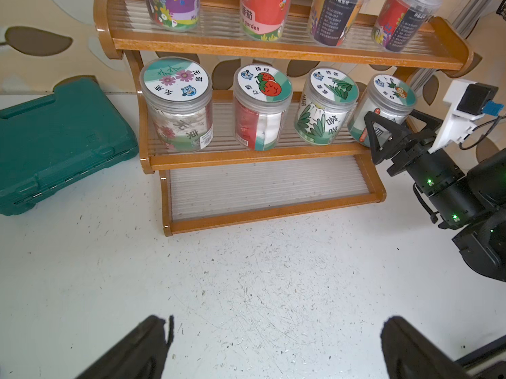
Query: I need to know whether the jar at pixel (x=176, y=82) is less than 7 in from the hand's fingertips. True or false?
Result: false
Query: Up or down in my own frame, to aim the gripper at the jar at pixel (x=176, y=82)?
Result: up
